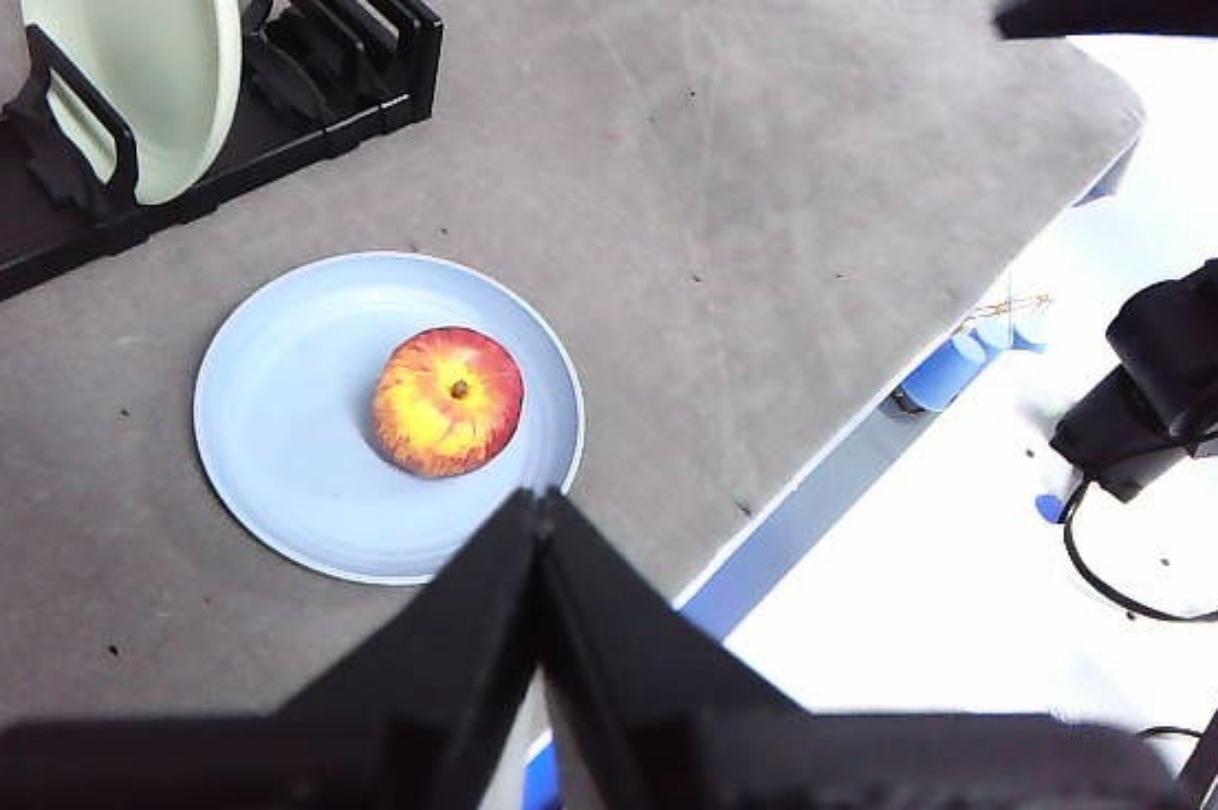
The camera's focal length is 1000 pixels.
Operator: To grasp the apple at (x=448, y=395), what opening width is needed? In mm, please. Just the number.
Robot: 75
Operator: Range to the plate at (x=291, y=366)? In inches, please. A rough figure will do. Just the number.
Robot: 21
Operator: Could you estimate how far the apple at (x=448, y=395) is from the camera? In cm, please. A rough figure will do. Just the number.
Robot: 50
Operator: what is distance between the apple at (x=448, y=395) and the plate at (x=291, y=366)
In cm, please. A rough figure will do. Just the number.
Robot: 10
